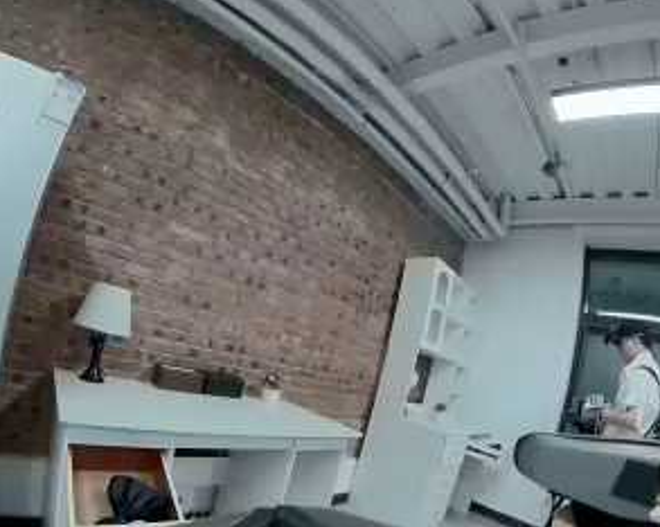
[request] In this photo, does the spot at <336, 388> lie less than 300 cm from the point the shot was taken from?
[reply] yes
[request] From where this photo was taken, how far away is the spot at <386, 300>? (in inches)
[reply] 100.6 in
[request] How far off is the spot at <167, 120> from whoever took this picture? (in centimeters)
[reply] 141.9 cm
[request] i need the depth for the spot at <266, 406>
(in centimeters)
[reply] 146.6 cm
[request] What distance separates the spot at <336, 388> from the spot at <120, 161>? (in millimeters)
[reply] 1796 mm
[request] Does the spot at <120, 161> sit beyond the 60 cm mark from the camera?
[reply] yes
